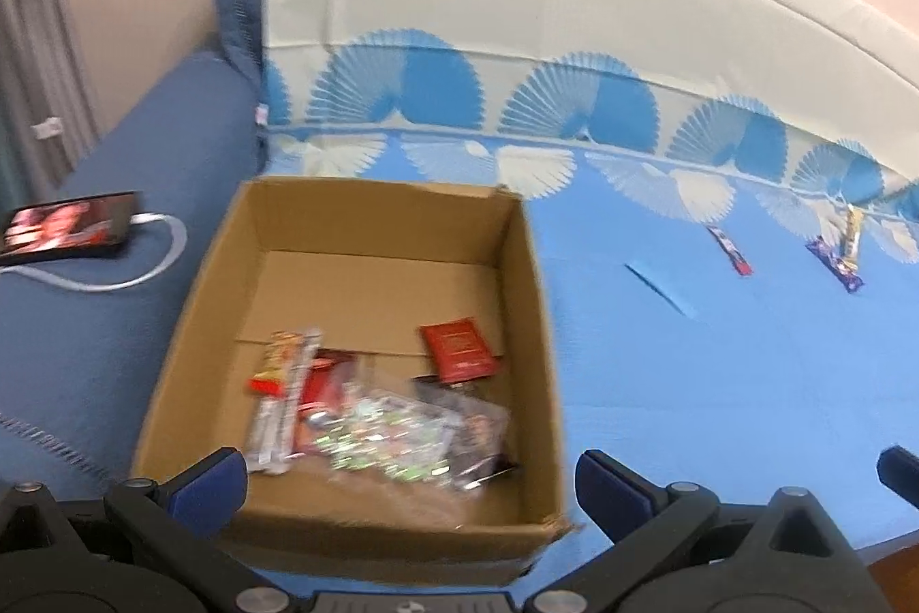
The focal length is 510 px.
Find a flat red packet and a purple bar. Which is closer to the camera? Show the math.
Flat red packet: pixel (459, 350), depth ≈ 47.0 cm
Purple bar: pixel (837, 266), depth ≈ 61.8 cm
Comparison: 47.0 < 61.8
Closer to the camera: flat red packet
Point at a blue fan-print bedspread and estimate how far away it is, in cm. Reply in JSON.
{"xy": [734, 365], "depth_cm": 51.4}
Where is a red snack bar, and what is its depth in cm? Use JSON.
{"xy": [730, 250], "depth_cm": 63.8}
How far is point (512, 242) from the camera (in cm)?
50.2
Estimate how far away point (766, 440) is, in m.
0.451
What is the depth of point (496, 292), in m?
0.538
